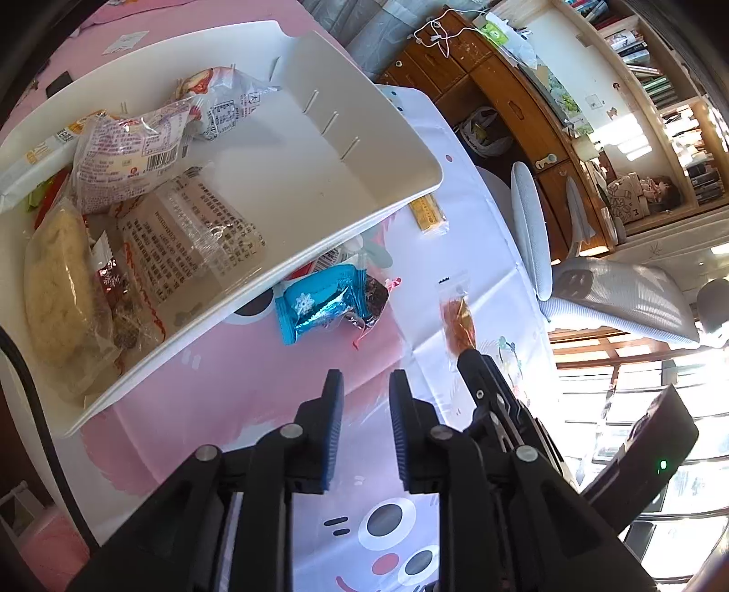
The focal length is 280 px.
the yellow snack pack at x=428, y=214 observed depth:
0.280 metres
depth reading for the white bin at x=319, y=173:
0.243 metres
the yellow snack pack at x=428, y=214 to the spot at x=530, y=250 straight line:
0.221 metres
range to the spot at x=272, y=456:
0.063 metres
depth reading for the spot at x=403, y=147:
0.204 metres
3D dist the spot at x=235, y=371 to the white bin at x=319, y=173:
0.190 metres
distance between the spot at x=507, y=163 and the blue foil snack at x=319, y=301:
1.405 metres
